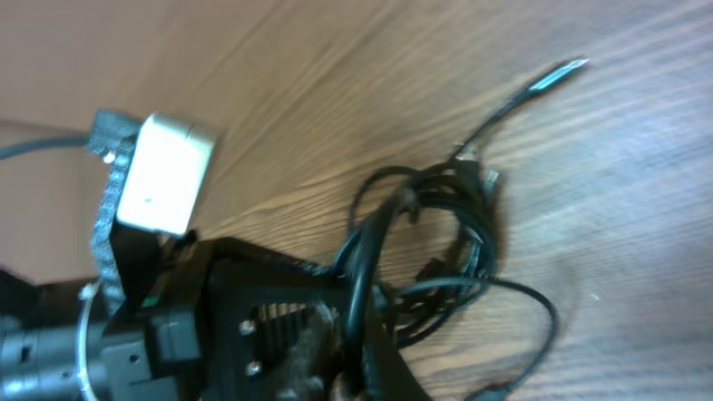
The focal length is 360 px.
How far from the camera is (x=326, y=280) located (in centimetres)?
17.8

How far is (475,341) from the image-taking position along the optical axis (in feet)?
0.810

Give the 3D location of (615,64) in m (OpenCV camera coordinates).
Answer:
(0.147, -0.075, 0.200)

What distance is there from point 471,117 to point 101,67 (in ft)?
2.381

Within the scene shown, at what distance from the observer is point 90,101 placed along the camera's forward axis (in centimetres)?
77.0

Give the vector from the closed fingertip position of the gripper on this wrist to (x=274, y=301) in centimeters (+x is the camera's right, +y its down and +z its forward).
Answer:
(-3.3, 0.9, 6.0)

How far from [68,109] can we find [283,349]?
0.891 meters

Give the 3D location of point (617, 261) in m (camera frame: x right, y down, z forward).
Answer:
(0.145, 0.034, 0.197)

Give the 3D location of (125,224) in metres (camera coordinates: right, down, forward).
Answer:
(-0.086, 0.010, 0.135)

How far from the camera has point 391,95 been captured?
0.298 metres

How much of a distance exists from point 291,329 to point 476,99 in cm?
19.2

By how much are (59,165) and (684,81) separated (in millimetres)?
1116

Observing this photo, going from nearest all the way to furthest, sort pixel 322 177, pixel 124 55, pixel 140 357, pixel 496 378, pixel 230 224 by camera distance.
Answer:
pixel 140 357 < pixel 496 378 < pixel 322 177 < pixel 230 224 < pixel 124 55

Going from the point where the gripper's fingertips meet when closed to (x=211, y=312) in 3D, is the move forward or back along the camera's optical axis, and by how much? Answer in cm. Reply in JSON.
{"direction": "forward", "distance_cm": 4.8}

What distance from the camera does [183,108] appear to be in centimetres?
54.6

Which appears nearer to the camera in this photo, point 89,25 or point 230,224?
point 230,224

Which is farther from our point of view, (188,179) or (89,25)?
(89,25)

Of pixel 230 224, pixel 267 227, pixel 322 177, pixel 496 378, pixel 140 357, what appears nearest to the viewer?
pixel 140 357

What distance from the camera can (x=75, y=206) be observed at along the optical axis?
2.844 ft

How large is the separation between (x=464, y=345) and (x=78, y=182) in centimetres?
99.8

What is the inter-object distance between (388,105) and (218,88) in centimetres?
28.3

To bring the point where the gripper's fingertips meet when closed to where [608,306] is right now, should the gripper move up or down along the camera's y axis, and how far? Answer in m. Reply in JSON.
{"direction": "down", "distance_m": 0.025}

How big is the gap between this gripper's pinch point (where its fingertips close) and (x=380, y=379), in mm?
32

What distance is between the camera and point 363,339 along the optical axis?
0.265 feet

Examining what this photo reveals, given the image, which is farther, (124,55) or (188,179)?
(124,55)

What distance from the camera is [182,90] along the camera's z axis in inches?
21.68

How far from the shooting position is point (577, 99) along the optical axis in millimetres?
212
